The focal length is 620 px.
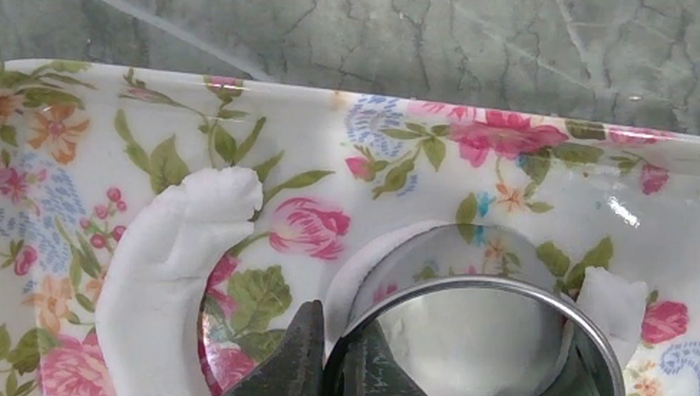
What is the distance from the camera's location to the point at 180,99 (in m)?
0.138

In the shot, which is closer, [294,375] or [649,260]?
[294,375]

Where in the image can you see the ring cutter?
[587, 359]

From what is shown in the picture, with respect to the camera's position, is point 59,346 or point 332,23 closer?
point 332,23

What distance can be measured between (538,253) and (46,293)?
0.411 ft

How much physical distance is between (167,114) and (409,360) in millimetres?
81

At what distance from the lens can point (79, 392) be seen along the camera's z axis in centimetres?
16.8

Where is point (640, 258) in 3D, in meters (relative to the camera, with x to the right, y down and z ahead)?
(0.070, 0.015, 0.147)

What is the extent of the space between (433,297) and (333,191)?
0.113ft

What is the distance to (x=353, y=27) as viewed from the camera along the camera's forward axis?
141 millimetres

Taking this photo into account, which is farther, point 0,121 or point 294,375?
point 0,121

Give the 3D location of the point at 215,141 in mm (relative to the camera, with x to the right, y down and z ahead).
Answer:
(-31, -13, 147)

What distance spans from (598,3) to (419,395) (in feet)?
0.313

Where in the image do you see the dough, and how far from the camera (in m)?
[164, 300], 0.151 m

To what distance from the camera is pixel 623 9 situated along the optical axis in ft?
0.444

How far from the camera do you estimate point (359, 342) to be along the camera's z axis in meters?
0.114

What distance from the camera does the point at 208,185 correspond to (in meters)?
0.144

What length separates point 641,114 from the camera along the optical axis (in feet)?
0.461

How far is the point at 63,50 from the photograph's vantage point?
0.481ft

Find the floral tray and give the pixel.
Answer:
[683,201]
